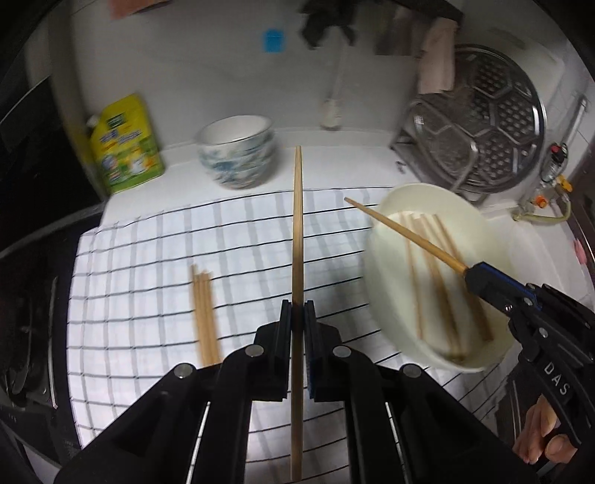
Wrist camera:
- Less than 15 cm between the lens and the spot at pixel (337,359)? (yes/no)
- yes
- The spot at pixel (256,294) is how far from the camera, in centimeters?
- About 28.0 cm.
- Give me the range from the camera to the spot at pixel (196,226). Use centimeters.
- Roughly 31.2 cm from the viewpoint.
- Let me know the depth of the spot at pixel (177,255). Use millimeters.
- That's 291 mm.
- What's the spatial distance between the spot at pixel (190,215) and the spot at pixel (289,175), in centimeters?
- About 19.4 cm, straight-line.
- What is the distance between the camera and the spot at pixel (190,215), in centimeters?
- It's about 31.4 cm away.
